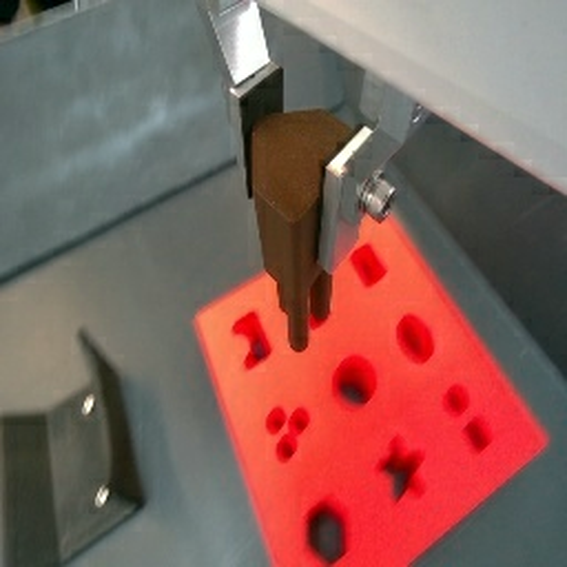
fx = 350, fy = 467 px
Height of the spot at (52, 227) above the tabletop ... 0.8 inches
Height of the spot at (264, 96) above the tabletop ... 10.6 inches
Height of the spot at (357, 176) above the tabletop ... 10.6 inches
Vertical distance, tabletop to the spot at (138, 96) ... 3.2 inches
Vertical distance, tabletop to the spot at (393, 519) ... 2.0 inches
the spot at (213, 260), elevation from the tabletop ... 0.0 inches
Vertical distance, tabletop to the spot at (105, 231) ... 0.0 inches
